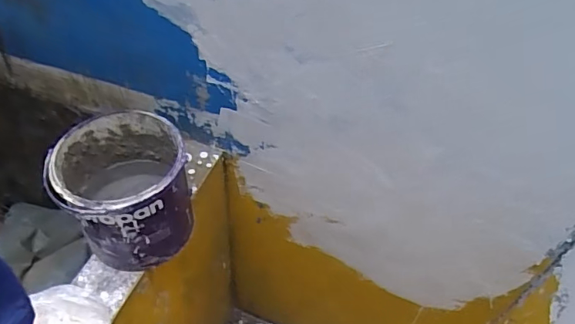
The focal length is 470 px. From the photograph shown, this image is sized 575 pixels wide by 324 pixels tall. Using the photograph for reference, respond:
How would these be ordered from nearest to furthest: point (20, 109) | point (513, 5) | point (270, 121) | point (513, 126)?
1. point (513, 5)
2. point (513, 126)
3. point (270, 121)
4. point (20, 109)

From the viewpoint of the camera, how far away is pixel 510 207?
74.8 centimetres

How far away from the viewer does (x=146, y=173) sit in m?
0.808

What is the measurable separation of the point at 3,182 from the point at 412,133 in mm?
1233

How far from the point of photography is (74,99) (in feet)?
3.220

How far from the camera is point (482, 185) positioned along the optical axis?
743 mm

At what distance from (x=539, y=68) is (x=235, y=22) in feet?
1.353

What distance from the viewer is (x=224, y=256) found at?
1169 mm

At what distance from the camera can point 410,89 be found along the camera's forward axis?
66.4 centimetres

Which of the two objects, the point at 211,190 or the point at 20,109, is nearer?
the point at 211,190

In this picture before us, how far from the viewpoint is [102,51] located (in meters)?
0.848

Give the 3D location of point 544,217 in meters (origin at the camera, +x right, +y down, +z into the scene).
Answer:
(0.407, 0.088, 0.738)

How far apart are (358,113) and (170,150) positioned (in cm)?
31.1

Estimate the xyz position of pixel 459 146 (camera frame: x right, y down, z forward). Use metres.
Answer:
(0.263, -0.024, 0.712)

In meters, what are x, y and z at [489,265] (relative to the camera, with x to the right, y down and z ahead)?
(0.377, 0.193, 0.870)

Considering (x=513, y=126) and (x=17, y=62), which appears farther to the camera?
(x=17, y=62)

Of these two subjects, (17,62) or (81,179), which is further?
(17,62)

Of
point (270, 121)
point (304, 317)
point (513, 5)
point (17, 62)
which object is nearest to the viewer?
point (513, 5)

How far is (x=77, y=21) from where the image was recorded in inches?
32.27

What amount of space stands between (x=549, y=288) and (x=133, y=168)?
74.4 centimetres

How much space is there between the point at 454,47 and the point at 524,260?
44.5cm

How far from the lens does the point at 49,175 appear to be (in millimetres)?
634

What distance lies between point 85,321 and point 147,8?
0.472 metres
